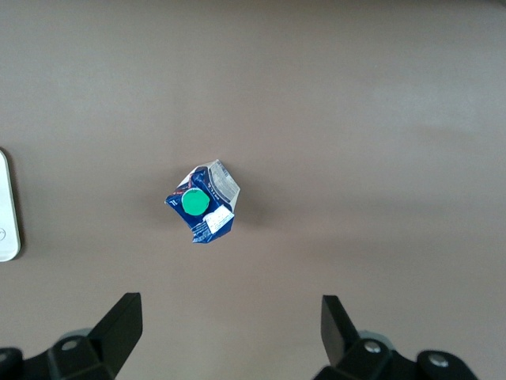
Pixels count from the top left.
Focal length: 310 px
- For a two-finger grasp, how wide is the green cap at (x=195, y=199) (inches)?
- About 1.3 inches.
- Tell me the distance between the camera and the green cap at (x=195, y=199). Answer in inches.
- About 14.7 inches.
